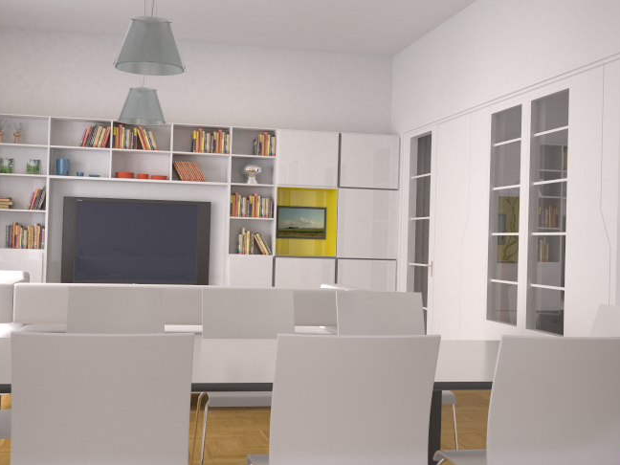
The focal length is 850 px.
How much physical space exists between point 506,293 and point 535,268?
0.56 m

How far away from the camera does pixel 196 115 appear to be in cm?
998

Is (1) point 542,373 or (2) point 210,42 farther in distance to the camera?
(2) point 210,42

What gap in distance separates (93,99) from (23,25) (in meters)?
1.10

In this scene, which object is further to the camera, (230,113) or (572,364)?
(230,113)

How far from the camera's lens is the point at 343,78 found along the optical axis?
34.0 ft

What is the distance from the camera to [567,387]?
2533mm

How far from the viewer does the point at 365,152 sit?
394 inches

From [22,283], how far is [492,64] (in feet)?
14.7

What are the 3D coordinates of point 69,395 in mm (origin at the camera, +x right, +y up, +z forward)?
(-636, -431, 2237)

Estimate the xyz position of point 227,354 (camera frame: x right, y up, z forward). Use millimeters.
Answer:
(-331, -487, 3387)

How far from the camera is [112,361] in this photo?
87.4 inches

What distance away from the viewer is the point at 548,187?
6637 mm

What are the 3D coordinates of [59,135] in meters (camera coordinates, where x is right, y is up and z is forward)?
(-2.83, 1.10, 9.56)

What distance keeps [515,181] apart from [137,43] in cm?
352

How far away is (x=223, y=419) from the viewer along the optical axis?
557 centimetres

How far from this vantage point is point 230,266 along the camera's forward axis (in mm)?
9660

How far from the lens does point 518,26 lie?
23.4 feet

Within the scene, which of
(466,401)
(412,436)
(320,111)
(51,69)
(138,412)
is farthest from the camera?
(320,111)

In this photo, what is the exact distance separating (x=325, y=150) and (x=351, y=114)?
0.76 metres

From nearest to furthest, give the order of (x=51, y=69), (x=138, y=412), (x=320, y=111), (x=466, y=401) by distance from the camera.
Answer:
(x=138, y=412) < (x=466, y=401) < (x=51, y=69) < (x=320, y=111)

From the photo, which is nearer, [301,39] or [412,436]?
[412,436]

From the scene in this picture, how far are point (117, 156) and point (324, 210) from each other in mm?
2517
